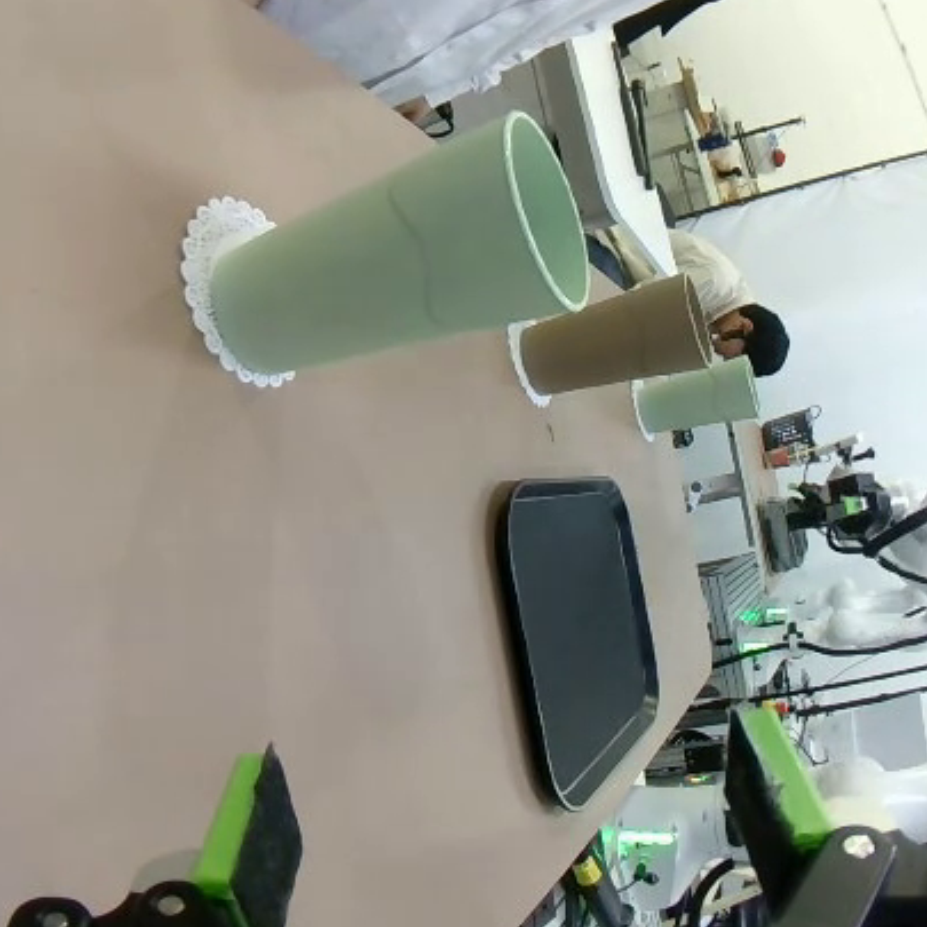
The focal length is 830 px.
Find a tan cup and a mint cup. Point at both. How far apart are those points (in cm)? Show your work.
Tan cup: at (642, 333), depth ≈ 68.6 cm
Mint cup: at (465, 241), depth ≈ 30.7 cm
Offset in the image plane ≈ 12.3 cm
Depth offset = 68.6 − 30.7 = 37.9 cm
Straight-line distance = √(offset in the image plane² + depth offset²) = √(12.3² + 37.9²) = 39.8 cm
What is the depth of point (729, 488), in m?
2.69
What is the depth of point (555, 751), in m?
0.61
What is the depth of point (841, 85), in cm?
451.6
